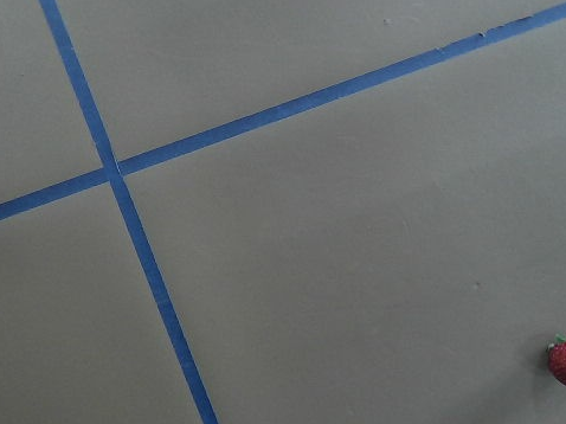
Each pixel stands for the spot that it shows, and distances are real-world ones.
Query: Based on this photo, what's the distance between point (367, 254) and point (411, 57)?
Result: 5.4 in
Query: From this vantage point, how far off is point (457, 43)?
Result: 14.5 in
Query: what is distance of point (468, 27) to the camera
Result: 14.5 in
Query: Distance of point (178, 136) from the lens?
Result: 14.5 in
